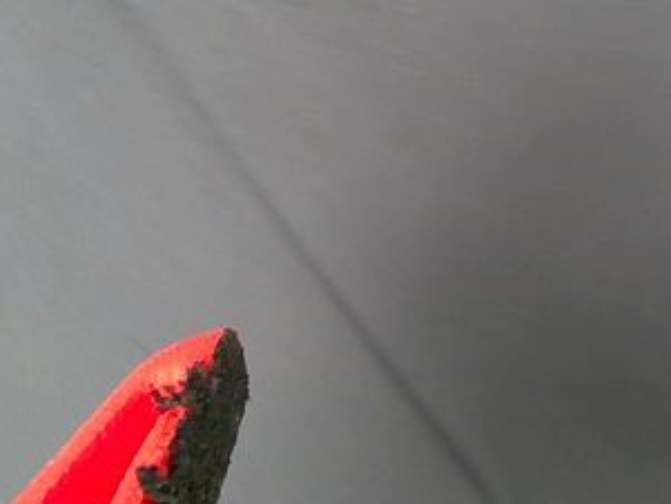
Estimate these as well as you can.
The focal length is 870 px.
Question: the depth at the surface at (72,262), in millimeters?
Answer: 204 mm

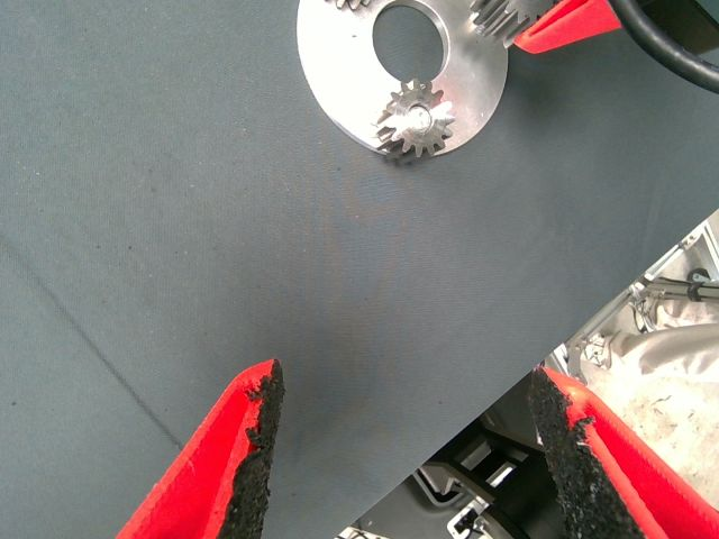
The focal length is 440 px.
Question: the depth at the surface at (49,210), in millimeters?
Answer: 212 mm

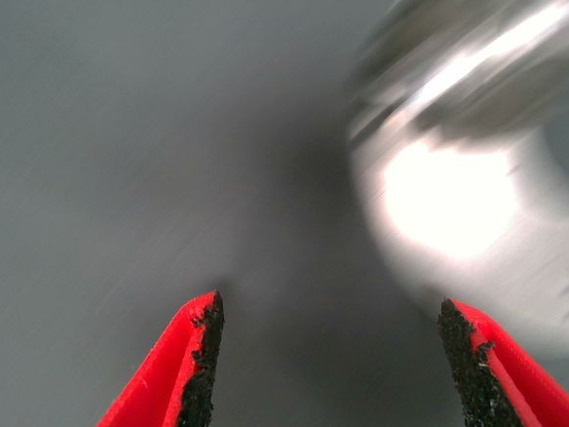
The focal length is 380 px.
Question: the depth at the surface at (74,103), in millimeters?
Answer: 102 mm

